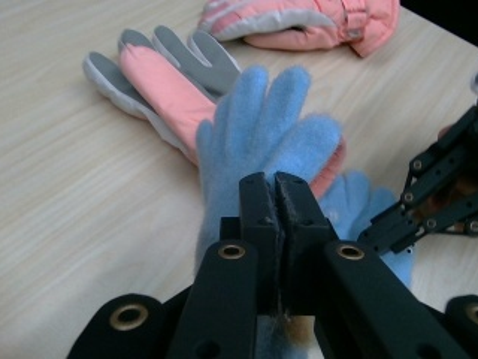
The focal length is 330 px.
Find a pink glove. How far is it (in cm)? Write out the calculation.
Position in the image: (300, 26)
Opposite edges: (199, 28), (395, 28)
Size in the image = 395 − 199 = 196 px
Physical size ≈ 20.1 cm
Distance = focal length × physical size / size in the image = 330 × 20.1 / 196 = 33.8 cm
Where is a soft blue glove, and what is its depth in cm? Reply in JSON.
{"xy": [353, 202], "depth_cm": 24.9}
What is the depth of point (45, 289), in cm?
19.4
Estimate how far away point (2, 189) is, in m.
0.223
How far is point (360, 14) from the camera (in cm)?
32.5
